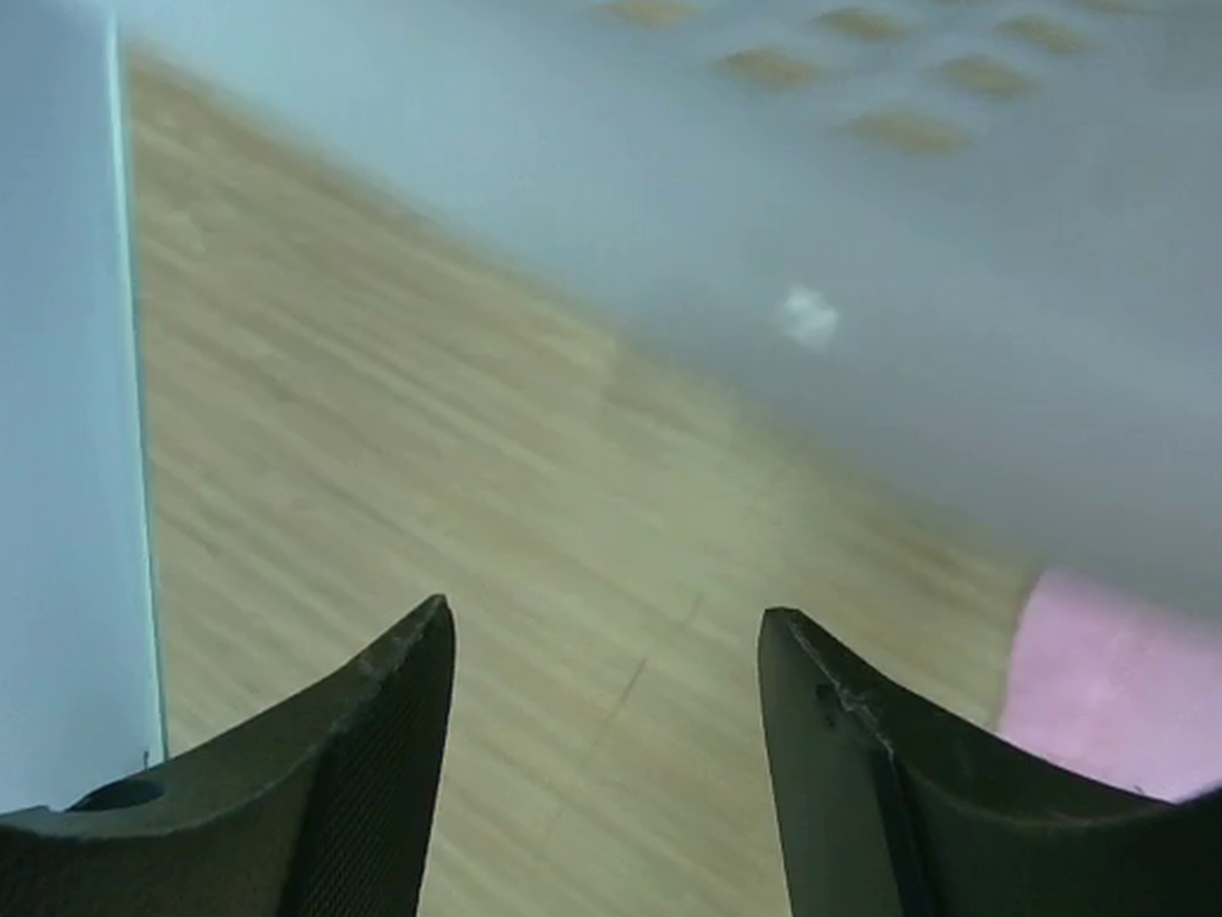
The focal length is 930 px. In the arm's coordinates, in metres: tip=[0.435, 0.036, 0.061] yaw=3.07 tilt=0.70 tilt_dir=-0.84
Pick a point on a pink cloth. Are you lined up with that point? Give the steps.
Pink cloth: at (1145, 700)
Spot straight below the gripper: (740, 516)
Gap right in the picture: about 0.077 m
Gap up in the picture: about -0.017 m
Picture right, in the arm's axes = (cos(yaw), sin(yaw)) = (cos(3.07), sin(3.07)) = (-0.997, 0.072)
Picture up, in the arm's axes = (-sin(yaw), cos(yaw)) = (-0.072, -0.997)
Move = gap right * picture right + gap up * picture up = 0.077 * (-0.997, 0.072) + (-0.017) * (-0.072, -0.997) = (-0.076, 0.022) m
Goal = tip + move = (0.435, 0.036) + (-0.076, 0.022) = (0.359, 0.058) m
Length of the move = sqrt((-0.076)^2 + 0.022^2) = 0.079 m
Lined up (within 0.02 m)? 0.079 >= 0.02, so no
